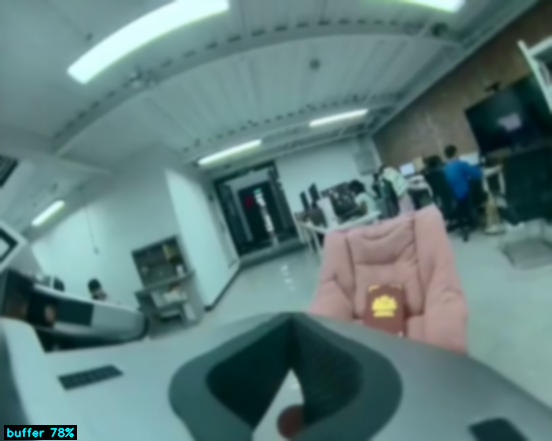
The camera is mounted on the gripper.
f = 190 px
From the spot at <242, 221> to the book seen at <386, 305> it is 406 cm.
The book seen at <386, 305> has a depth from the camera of 72 cm.
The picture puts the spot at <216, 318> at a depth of 251 cm.
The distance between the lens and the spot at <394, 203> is 214 cm.
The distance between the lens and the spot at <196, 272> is 285 cm.
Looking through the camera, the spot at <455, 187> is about 189 cm away.
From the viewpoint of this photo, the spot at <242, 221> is 456 cm away.
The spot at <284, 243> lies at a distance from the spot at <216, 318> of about 245 cm.
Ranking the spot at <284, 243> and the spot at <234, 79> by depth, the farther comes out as the spot at <284, 243>.
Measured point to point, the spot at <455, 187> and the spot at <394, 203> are 93 cm apart.
